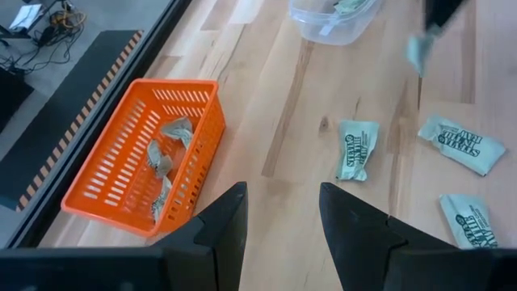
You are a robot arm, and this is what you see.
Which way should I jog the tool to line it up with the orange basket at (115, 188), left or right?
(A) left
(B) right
(A)
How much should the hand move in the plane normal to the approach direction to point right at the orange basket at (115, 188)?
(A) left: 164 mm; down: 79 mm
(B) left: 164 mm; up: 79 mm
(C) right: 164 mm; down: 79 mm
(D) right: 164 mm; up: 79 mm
(A)
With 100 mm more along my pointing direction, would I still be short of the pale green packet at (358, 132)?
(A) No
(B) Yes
(B)
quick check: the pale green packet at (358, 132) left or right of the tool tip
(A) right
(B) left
(A)
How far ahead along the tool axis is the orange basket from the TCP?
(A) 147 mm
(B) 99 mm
(A)
